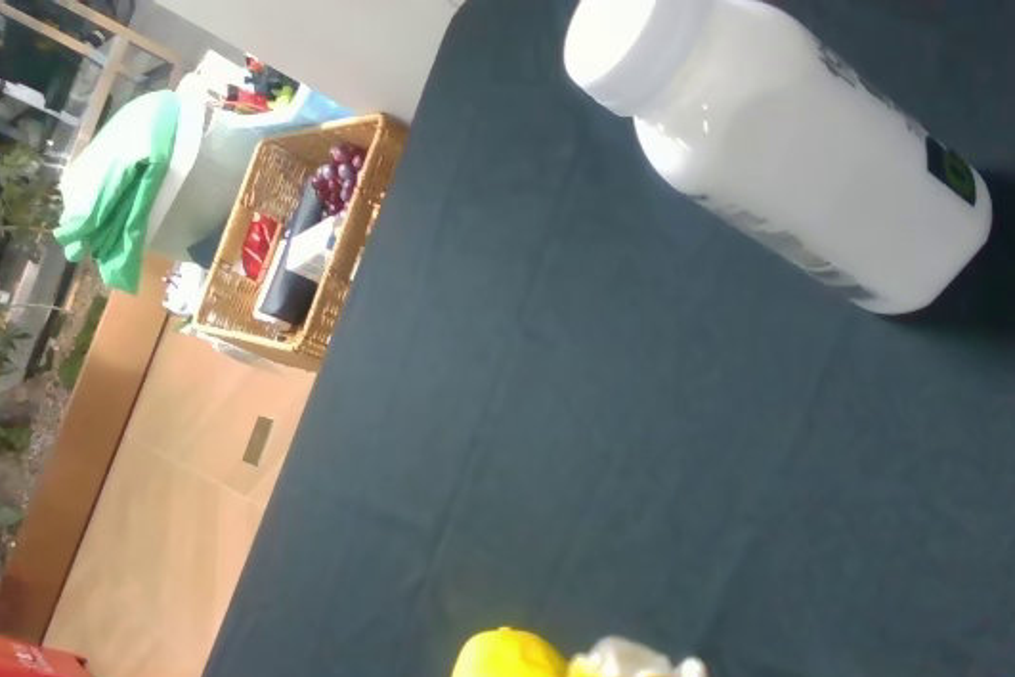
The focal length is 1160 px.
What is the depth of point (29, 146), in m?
3.476
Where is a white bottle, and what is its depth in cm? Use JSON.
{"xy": [757, 123], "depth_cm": 32.5}
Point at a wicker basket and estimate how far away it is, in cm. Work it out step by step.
Position in the image: (285, 161)
Edges: (252, 350), (339, 122)
Size in the image = sqrt((339 - 252)^2 + (350 - 122)^2) = 244 px
Actual size: about 26.4 cm
Distance from the camera = focal length * actual size / size in the image = 1160 * 26.4 / 244 = 125.5 cm
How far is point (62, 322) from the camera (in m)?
3.252
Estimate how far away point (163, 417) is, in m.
2.785
